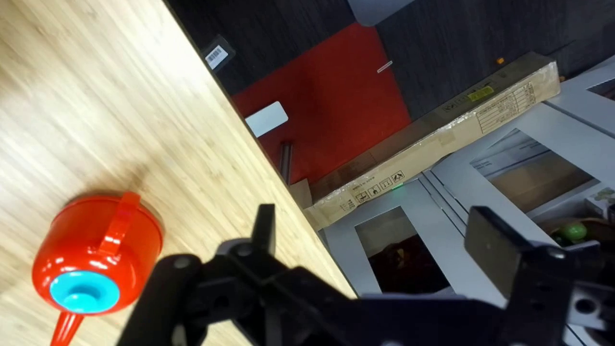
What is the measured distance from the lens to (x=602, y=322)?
0.113 m

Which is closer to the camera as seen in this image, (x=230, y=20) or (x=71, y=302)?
(x=71, y=302)

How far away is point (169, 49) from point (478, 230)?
274mm

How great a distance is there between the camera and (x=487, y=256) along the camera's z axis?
0.142 meters

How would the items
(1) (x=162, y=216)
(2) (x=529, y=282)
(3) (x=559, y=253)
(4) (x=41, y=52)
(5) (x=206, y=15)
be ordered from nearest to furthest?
(2) (x=529, y=282)
(3) (x=559, y=253)
(4) (x=41, y=52)
(1) (x=162, y=216)
(5) (x=206, y=15)

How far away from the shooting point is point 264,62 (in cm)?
119.0

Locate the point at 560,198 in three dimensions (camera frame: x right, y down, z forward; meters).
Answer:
(0.790, 0.074, 1.102)

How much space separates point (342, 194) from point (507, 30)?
837 millimetres

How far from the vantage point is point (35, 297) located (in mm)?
420

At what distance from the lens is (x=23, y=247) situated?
37.9cm

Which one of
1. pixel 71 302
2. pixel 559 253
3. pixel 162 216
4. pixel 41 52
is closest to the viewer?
pixel 559 253

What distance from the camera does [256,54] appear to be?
46.03 inches

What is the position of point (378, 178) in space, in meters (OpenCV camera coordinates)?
(0.271, 0.015, 1.345)

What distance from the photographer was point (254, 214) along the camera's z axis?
41.0cm

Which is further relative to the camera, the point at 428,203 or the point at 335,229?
the point at 335,229

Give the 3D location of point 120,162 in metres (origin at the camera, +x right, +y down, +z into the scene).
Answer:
(-0.184, -0.012, 0.347)

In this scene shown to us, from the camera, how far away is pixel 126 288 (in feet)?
1.078

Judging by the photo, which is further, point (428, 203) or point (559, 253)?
point (428, 203)

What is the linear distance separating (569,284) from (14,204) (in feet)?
1.450

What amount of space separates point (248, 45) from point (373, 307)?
117.8 cm

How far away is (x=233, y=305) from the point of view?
0.116 metres

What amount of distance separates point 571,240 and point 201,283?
1.294 m

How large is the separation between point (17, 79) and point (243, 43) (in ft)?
3.028
